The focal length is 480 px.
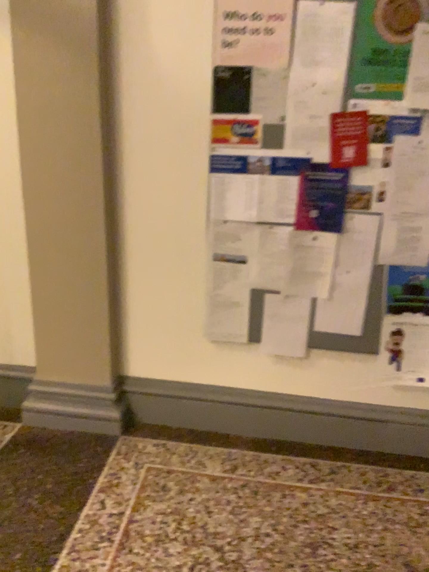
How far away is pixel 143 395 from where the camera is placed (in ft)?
7.87

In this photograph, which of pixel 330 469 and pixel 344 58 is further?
pixel 330 469

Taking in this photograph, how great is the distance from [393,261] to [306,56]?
0.89 metres

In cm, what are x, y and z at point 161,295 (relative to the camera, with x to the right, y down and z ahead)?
(-25, 7, 227)

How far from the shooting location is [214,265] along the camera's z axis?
2.17 m

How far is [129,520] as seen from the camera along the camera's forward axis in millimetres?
1833

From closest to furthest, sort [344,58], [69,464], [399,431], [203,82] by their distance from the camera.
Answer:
1. [344,58]
2. [203,82]
3. [69,464]
4. [399,431]

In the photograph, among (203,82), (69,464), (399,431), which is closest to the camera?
(203,82)

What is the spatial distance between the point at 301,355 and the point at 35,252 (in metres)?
1.32

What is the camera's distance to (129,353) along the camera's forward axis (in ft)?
7.80

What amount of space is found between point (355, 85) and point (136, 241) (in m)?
1.12

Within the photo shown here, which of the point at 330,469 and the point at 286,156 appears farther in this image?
the point at 330,469

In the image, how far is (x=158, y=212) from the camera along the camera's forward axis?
2.14 meters

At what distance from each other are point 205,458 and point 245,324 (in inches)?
25.0

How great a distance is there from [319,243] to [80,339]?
1193 mm

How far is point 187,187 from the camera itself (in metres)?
2.09

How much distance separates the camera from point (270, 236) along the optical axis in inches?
81.5

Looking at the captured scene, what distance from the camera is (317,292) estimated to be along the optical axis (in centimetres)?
211

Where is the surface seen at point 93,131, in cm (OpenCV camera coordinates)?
(-49, -61, 198)

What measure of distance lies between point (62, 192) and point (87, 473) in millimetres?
1213

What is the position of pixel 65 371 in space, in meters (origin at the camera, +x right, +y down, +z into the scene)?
(-0.73, 0.45, 2.35)

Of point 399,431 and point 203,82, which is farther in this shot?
point 399,431

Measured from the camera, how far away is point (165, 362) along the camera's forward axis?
2.37 m
